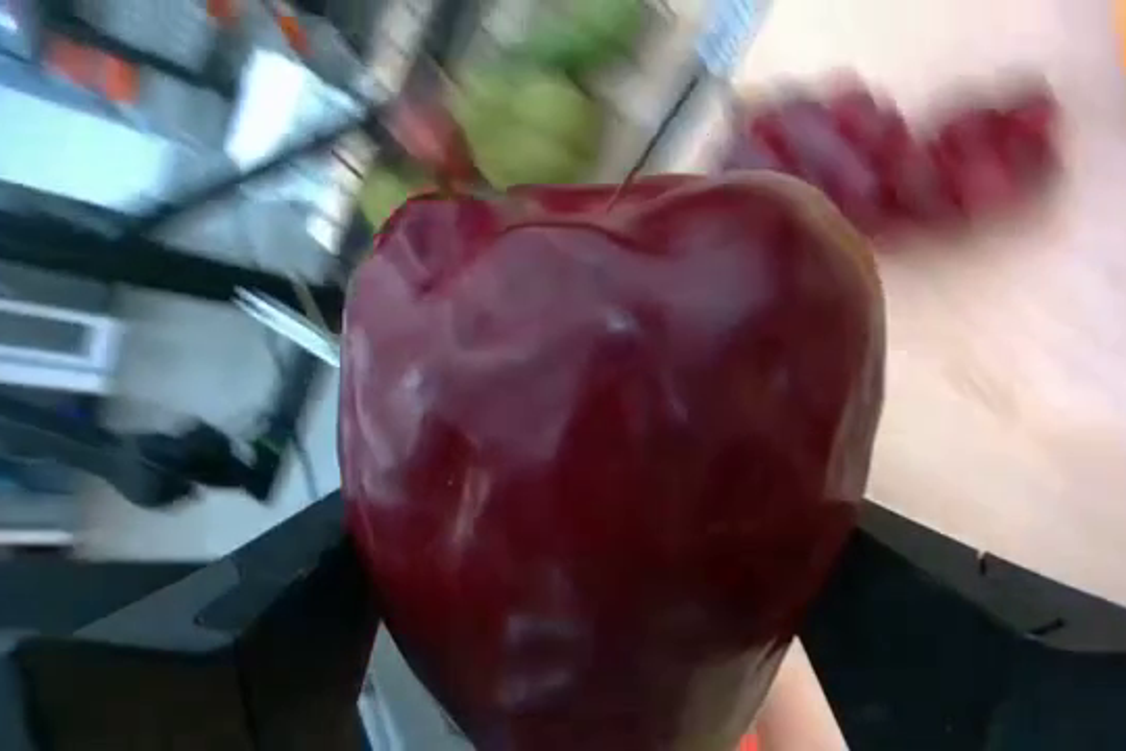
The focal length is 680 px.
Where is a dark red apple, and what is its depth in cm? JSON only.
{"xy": [612, 374], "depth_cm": 5.9}
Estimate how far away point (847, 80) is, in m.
0.295
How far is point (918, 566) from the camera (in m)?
0.070
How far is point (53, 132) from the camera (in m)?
4.535
